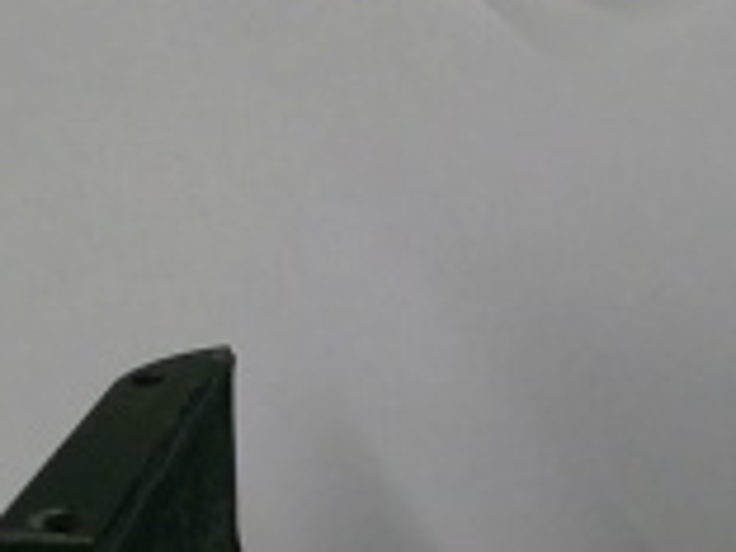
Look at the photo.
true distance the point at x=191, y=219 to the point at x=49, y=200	0.027 m.
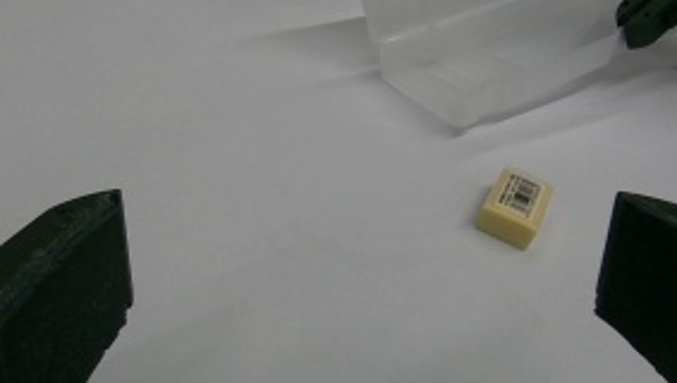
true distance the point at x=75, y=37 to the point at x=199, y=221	0.179 m.
